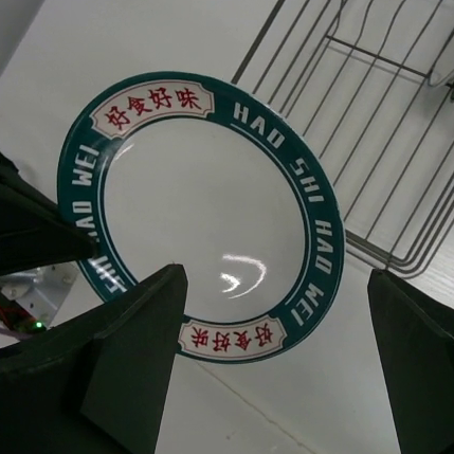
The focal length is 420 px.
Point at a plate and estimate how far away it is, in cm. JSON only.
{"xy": [181, 170], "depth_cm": 23.8}
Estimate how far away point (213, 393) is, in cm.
47.9
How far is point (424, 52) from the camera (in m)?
0.471
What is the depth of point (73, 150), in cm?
23.7
